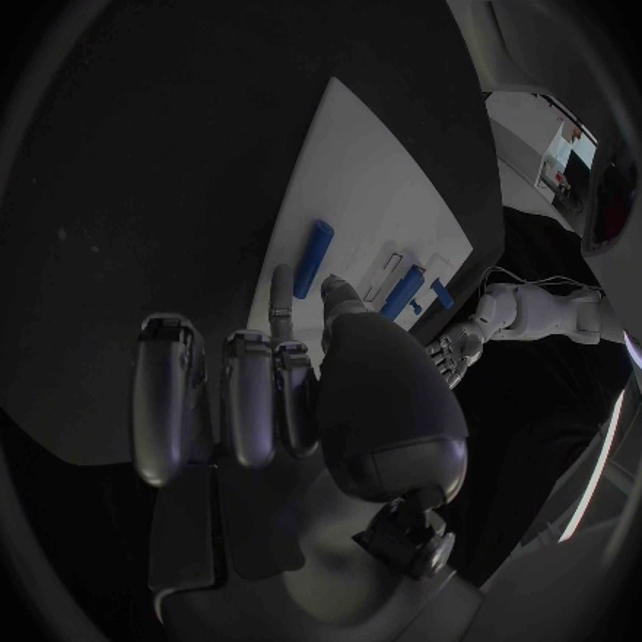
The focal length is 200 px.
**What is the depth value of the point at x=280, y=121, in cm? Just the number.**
8.1

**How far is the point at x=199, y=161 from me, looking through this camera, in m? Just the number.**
0.076

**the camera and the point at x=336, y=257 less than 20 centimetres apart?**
yes

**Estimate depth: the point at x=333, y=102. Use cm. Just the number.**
8.2

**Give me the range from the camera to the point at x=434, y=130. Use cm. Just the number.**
11.7

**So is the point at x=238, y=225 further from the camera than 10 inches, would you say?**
no

